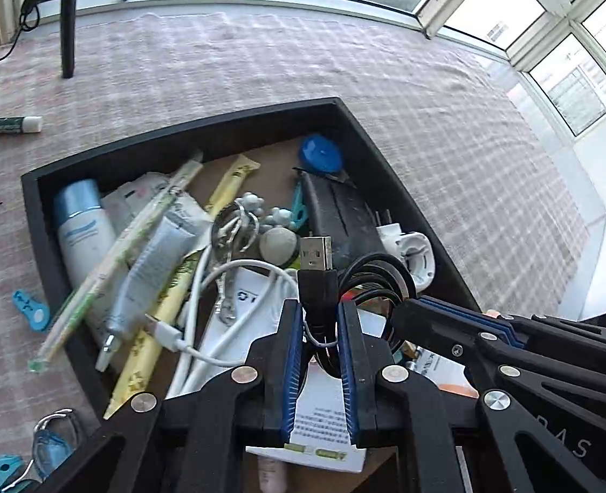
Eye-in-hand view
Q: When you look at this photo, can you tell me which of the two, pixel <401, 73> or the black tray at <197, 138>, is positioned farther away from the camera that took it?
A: pixel <401, 73>
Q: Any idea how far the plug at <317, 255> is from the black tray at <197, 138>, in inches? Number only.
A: 7.3
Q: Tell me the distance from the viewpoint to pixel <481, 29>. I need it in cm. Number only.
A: 81.8
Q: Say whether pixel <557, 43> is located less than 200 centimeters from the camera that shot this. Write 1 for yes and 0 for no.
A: 1
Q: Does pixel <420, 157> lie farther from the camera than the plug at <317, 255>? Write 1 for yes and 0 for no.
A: 1
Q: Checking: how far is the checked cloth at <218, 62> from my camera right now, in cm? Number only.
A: 35.4
